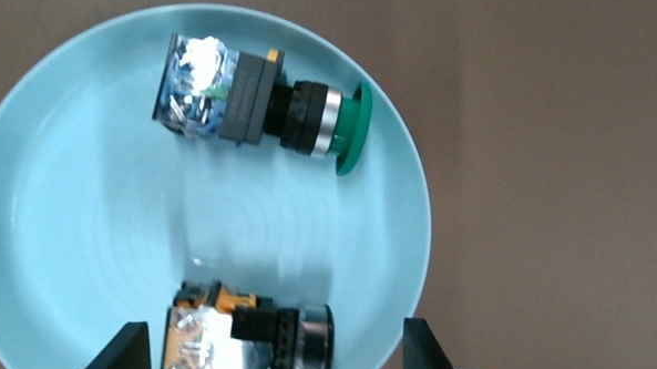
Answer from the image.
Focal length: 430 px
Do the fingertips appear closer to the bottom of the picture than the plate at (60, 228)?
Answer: Yes.
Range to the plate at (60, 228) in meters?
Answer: Around 0.180 m.
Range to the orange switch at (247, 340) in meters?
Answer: Around 0.171 m.
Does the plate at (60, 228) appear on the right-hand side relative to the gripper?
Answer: No.
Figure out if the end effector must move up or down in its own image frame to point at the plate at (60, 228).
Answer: Up.
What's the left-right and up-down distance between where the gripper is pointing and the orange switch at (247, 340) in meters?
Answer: Left by 0.013 m and down by 0.008 m.
